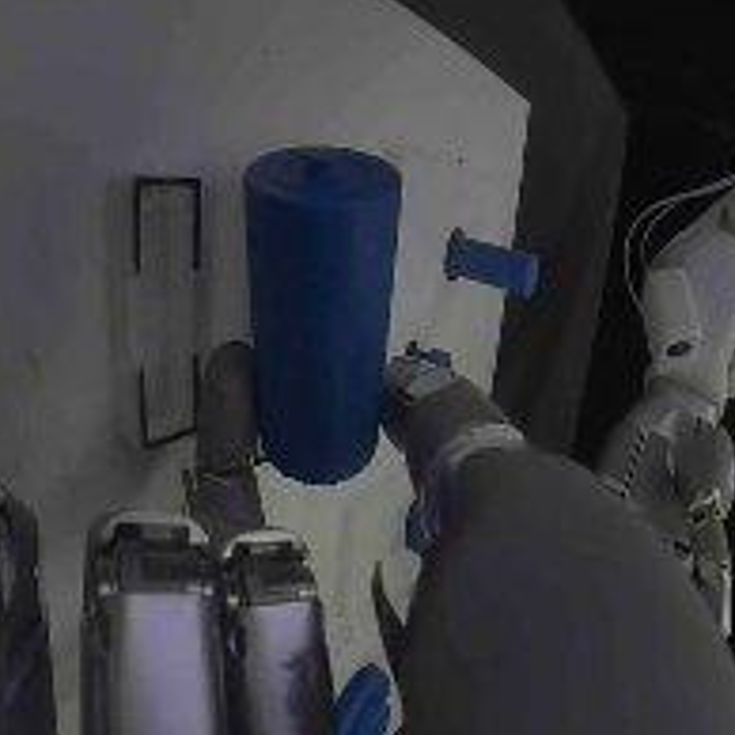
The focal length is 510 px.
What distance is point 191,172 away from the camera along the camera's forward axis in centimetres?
13.3

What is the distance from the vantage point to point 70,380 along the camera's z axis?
0.115 m

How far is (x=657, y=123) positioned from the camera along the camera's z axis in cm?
111.3

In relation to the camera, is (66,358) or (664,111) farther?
(664,111)

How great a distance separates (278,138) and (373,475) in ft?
0.434

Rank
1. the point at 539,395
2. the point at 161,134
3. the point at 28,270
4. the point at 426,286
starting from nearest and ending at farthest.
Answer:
the point at 28,270
the point at 161,134
the point at 426,286
the point at 539,395

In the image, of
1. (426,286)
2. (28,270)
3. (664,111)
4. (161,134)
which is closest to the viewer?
(28,270)

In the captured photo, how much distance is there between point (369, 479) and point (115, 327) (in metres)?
0.141

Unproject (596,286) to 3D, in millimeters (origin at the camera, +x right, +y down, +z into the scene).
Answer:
(272, -83, 576)

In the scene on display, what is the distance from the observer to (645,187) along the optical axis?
3.690 ft

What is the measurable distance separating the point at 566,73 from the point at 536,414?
0.242 m

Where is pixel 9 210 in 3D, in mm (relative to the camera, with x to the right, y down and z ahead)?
(-78, -31, 95)

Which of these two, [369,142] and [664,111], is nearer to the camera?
[369,142]

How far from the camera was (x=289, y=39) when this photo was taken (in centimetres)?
15.1

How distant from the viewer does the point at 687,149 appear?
1.079 meters

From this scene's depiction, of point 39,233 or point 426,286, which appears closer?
point 39,233

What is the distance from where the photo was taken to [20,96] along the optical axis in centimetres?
9.2

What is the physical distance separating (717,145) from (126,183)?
1.341 meters

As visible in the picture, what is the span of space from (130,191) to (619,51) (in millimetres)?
1388

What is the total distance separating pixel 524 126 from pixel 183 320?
263mm

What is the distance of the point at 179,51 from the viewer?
0.402 feet

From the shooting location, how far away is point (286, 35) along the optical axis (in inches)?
5.89

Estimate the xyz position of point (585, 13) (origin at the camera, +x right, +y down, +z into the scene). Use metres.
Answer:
(0.568, -0.757, 1.181)
